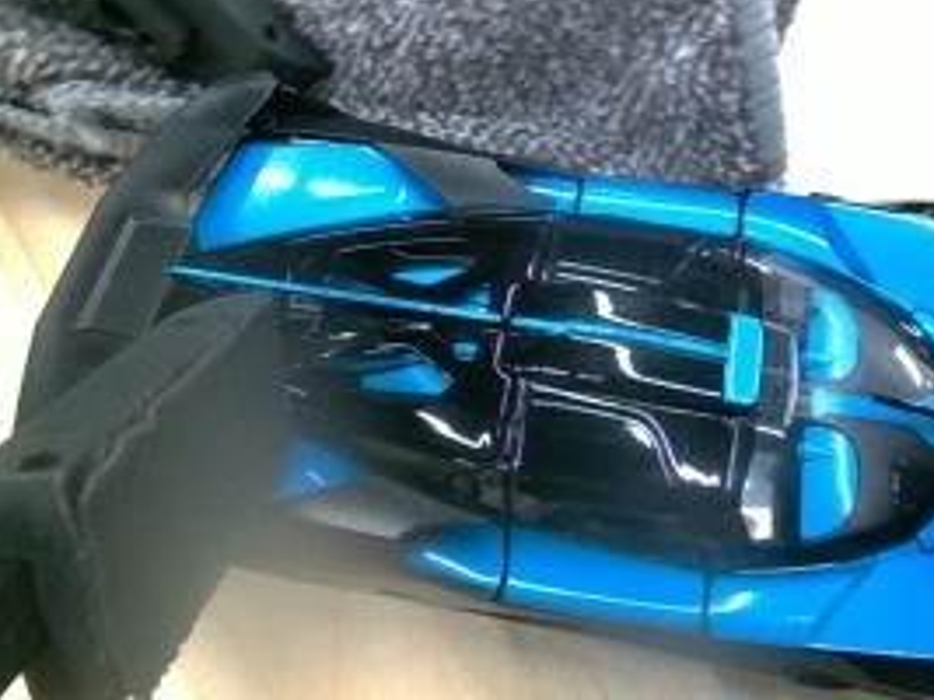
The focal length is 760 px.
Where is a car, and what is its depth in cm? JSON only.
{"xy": [634, 376], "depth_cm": 9.1}
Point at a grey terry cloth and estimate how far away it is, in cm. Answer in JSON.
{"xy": [543, 5], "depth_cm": 10.8}
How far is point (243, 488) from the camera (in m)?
0.07
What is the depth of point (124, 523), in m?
0.06
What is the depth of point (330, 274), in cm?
10.3
